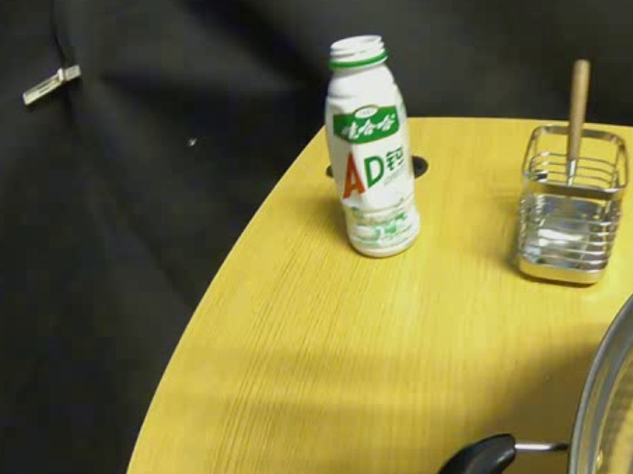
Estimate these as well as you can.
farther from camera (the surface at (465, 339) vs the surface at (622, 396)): The surface at (465, 339)
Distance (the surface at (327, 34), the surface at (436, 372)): 21 inches
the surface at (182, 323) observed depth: 29 inches
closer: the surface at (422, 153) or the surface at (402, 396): The surface at (402, 396)
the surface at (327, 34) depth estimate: 23 inches
